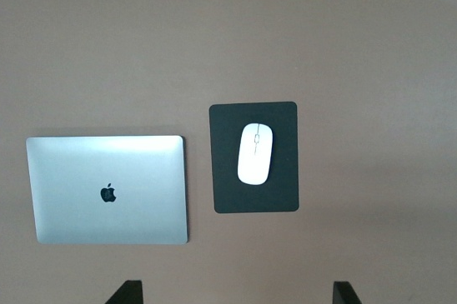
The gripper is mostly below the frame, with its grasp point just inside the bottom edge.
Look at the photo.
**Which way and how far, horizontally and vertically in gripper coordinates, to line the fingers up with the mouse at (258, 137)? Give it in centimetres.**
Aligning the claw with the mouse at (258, 137) in the end effector's frame takes 1.0 centimetres right and 9.6 centimetres up.

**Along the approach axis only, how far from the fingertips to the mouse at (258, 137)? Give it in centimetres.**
Depth-wise, along the approach, the mouse at (258, 137) lies in front of the fingers by 43.6 centimetres.

